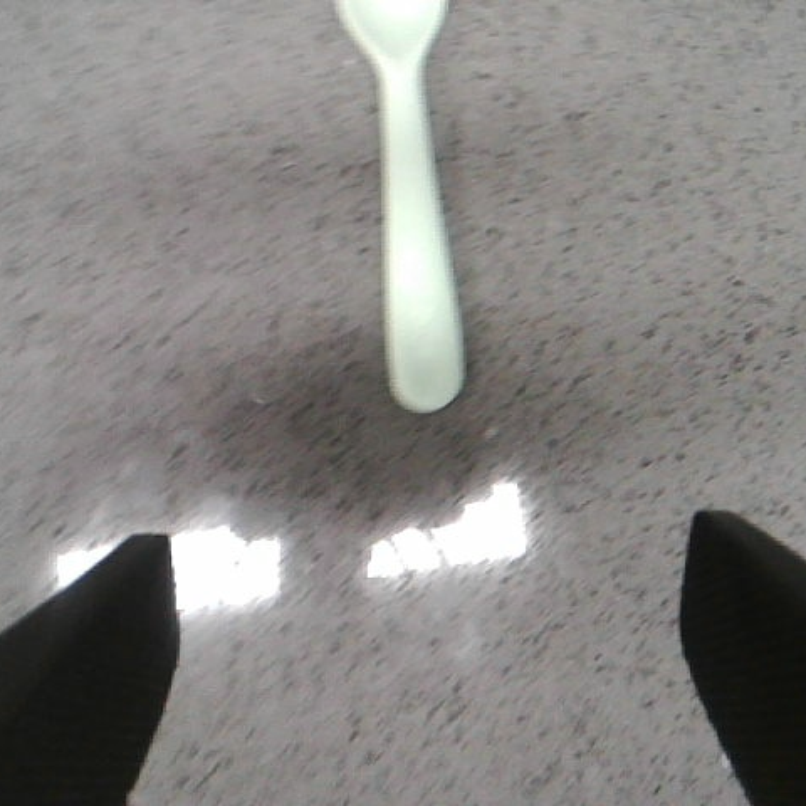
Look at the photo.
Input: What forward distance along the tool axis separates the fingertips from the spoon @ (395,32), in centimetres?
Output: Approximately 17.1 centimetres.
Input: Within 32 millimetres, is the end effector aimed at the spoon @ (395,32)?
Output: No.
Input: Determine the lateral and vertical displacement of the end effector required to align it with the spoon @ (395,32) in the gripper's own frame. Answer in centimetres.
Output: Left by 0.7 centimetres, up by 7.3 centimetres.
